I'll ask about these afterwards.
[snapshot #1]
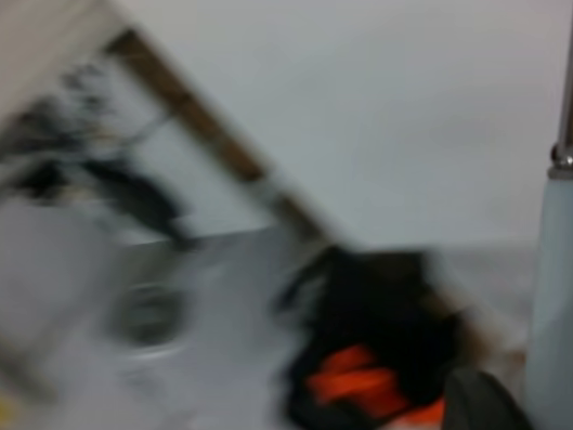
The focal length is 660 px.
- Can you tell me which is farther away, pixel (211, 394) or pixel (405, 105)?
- Pixel (211, 394).
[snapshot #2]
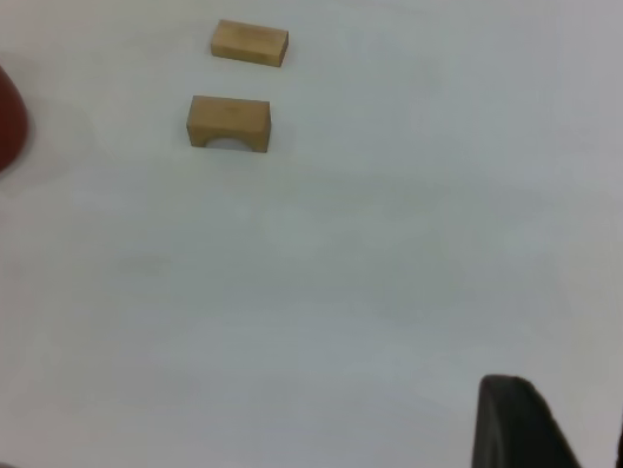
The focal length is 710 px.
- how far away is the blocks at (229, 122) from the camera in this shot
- 0.559 m.
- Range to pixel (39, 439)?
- 0.477 m.
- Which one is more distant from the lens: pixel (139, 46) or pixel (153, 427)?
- Pixel (139, 46).
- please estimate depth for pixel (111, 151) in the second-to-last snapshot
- 1.393 m.
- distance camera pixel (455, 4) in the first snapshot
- 0.431 m.
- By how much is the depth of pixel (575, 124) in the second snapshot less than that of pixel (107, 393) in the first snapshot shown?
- 1.579 m.
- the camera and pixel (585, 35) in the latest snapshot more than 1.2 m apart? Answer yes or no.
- No.
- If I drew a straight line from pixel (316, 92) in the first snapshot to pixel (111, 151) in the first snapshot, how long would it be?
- 0.884 m.
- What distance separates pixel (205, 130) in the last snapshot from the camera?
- 0.561 m.
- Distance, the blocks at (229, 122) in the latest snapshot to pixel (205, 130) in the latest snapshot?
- 0.020 m.
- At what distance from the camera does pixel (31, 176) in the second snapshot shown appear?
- 0.575 m.
